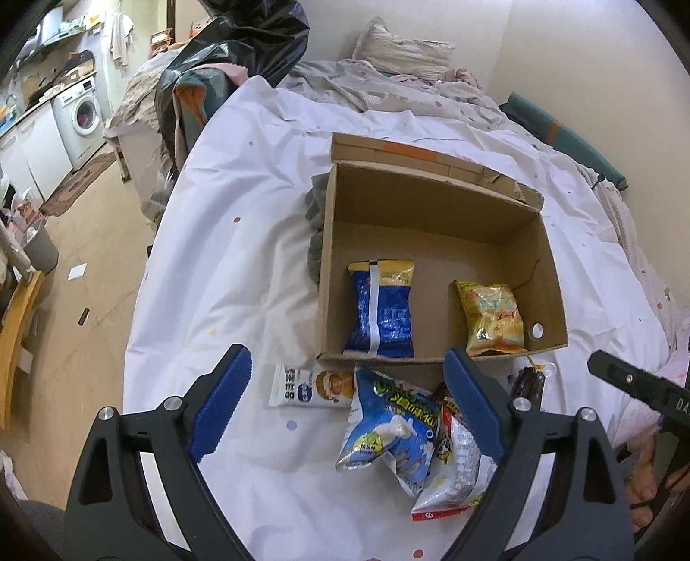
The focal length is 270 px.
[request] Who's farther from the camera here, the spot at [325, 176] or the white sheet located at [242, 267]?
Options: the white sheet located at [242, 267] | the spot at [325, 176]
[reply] the spot at [325, 176]
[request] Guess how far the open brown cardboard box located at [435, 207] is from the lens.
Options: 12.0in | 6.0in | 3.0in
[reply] 12.0in
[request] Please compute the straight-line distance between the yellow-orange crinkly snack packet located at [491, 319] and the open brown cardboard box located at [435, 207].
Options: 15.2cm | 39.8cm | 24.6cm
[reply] 15.2cm
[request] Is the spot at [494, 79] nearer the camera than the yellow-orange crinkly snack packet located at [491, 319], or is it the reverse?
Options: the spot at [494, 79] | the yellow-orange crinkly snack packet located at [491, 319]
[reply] the yellow-orange crinkly snack packet located at [491, 319]
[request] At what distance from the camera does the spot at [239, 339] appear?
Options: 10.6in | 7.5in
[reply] 10.6in
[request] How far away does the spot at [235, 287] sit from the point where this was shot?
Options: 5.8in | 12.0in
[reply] 12.0in
